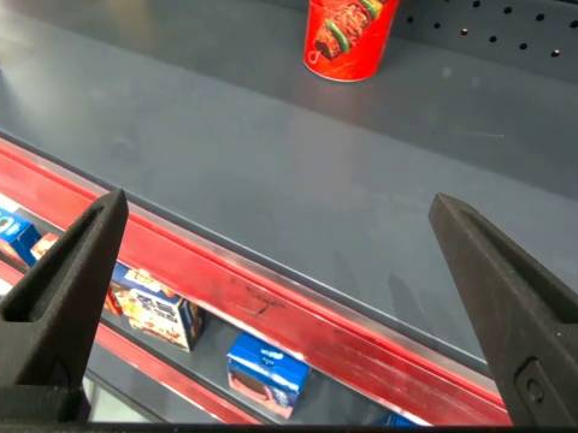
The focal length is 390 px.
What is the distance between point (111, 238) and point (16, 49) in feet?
1.219

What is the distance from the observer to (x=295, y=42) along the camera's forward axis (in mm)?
403

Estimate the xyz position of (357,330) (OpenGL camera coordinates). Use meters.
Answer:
(0.038, -0.065, -0.230)

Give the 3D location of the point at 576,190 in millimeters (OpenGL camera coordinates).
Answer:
(213, 19, -311)

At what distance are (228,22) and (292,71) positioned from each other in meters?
0.109

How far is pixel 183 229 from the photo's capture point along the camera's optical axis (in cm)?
25.5

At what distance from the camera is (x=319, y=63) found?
363mm

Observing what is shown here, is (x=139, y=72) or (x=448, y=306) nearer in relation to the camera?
(x=448, y=306)

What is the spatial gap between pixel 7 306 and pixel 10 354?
14 mm

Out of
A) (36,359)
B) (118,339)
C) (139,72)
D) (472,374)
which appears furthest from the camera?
(118,339)

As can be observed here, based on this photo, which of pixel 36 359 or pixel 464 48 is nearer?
pixel 36 359

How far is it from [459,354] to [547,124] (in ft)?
0.788

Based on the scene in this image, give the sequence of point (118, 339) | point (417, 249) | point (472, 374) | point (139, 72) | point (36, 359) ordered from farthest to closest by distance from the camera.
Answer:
point (118, 339)
point (139, 72)
point (417, 249)
point (472, 374)
point (36, 359)

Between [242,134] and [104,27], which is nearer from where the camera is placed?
[242,134]

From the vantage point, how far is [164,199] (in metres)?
0.267

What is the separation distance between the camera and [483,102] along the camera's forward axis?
36.7 cm

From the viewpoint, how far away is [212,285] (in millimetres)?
266

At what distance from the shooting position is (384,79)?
0.378m

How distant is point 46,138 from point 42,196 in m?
0.045

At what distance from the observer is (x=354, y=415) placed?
21.08 inches

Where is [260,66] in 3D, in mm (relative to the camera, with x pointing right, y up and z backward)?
(-28, 144, -374)

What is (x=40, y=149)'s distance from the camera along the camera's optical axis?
280mm

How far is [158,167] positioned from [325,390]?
0.414m
